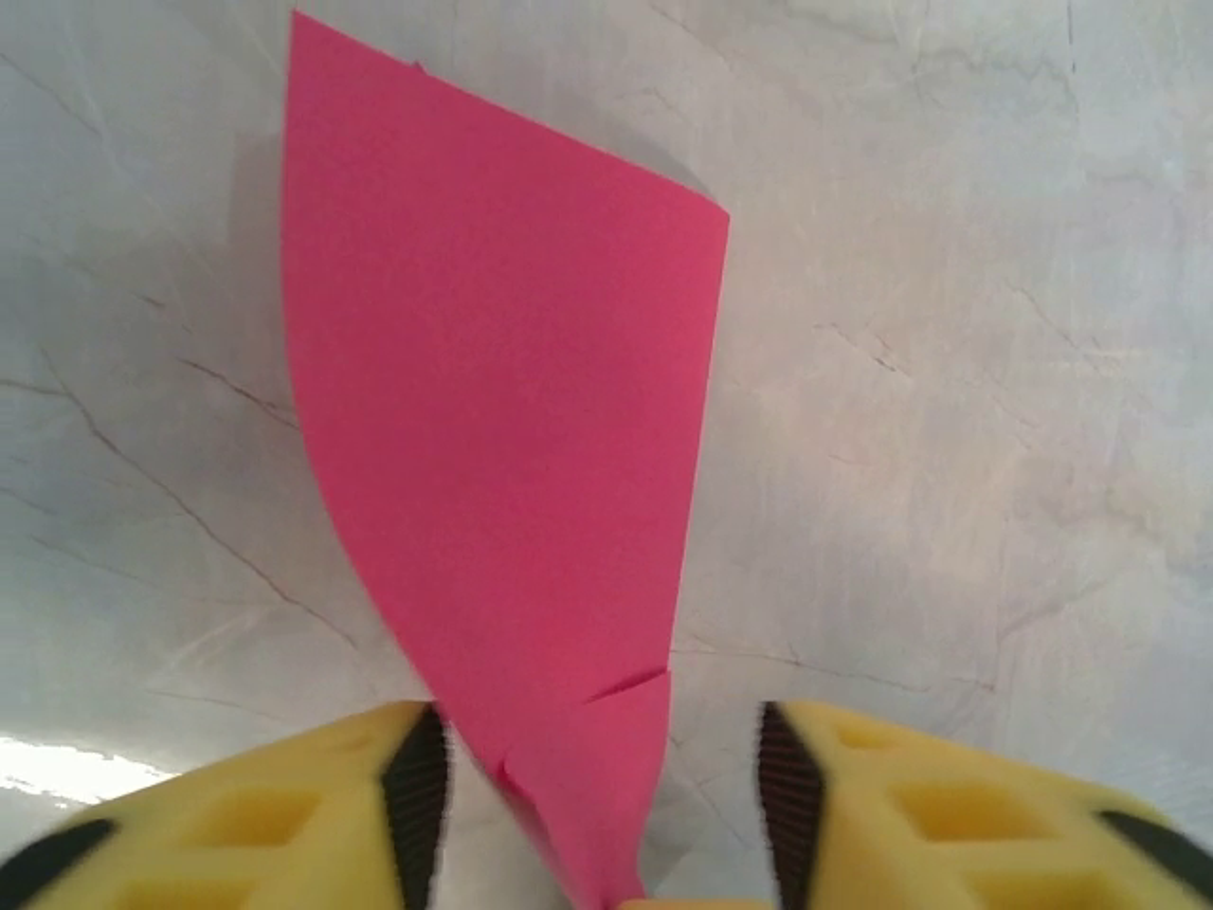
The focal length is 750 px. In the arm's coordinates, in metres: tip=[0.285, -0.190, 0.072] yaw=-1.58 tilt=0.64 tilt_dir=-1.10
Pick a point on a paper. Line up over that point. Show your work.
Paper: pixel (503, 289)
Going straight down, the gripper lands at: (439, 606)
Offset right in the picture ≈ 0.013 m
Offset up in the picture ≈ 0.058 m
Picture right, in the arm's axes = (cos(yaw), sin(yaw)) = (cos(-1.58), sin(-1.58)) = (-0.009, -1.000)
Picture up, in the arm's axes = (-sin(yaw), cos(yaw)) = (1.000, -0.009)
Move = offset right * picture right + offset up * picture up = 0.013 * (-0.009, -1.000) + 0.058 * (1.000, -0.009) = (0.058, -0.014) m
Target = tip + move = (0.285, -0.190) + (0.058, -0.014) = (0.343, -0.204) m
Length of the move = sqrt(0.058^2 + (-0.014)^2) = 0.060 m
Lined up to begin with (within 0.02 m)? 0.060 >= 0.02, so no
